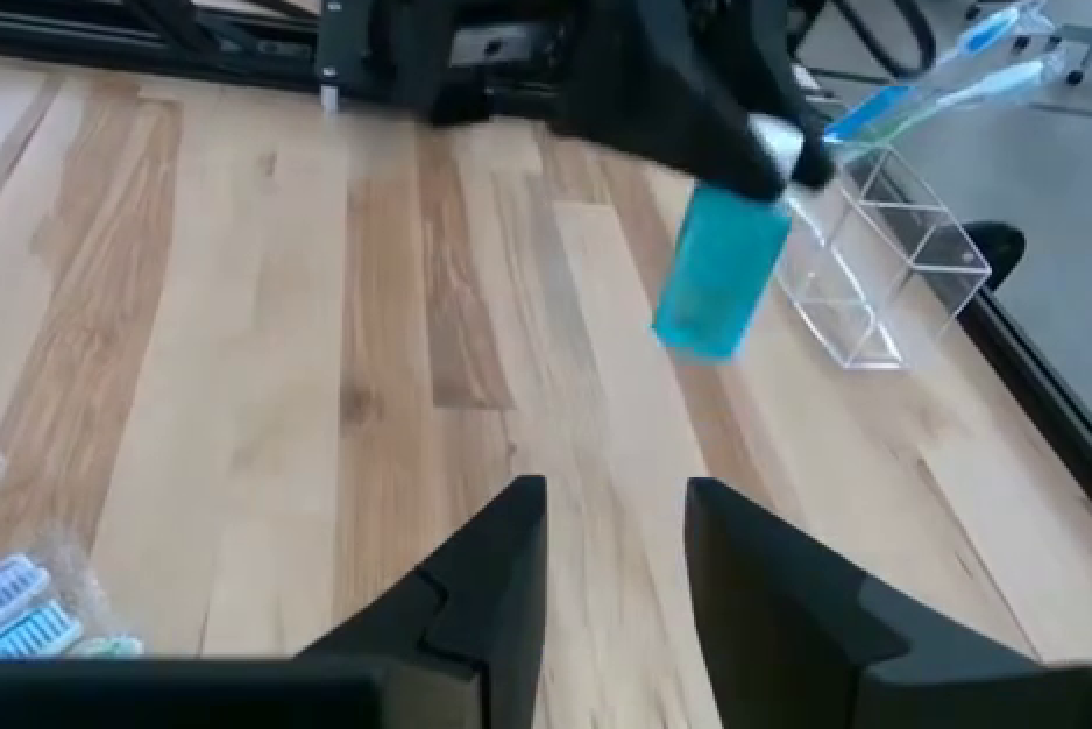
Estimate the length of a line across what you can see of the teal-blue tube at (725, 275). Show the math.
Physical span ≈ 3.3 cm
Edge pixels: (674, 259), (762, 288)
Span in the image = √((762 - 674)² + (288 - 259)²) = 93 px
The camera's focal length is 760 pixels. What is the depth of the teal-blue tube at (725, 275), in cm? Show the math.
Distance from the camera = focal length × physical span / span in the image = 760 × 3.3 / 93 = 27.0 cm
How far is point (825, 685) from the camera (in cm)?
6.3
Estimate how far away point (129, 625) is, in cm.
26.3
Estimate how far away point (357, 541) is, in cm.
30.4
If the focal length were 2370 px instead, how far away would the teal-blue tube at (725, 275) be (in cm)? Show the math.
Distance from the camera = focal length × physical span / span in the image = 2370 × 3.3 / 93 = 84.1 cm
